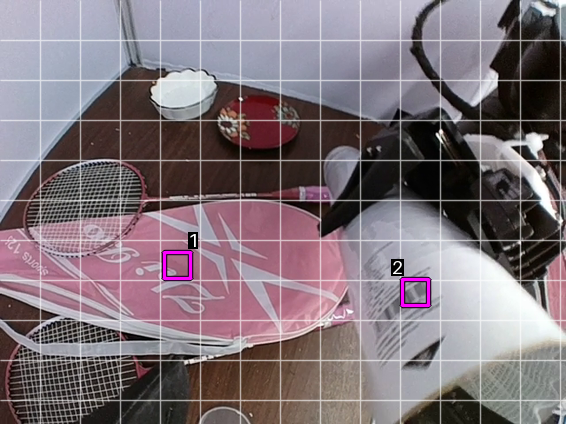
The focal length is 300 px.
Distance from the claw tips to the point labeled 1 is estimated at 13.1 inches.
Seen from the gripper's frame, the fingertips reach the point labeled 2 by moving 1.5 inches right, 1.3 inches up and 0.2 inches forward.
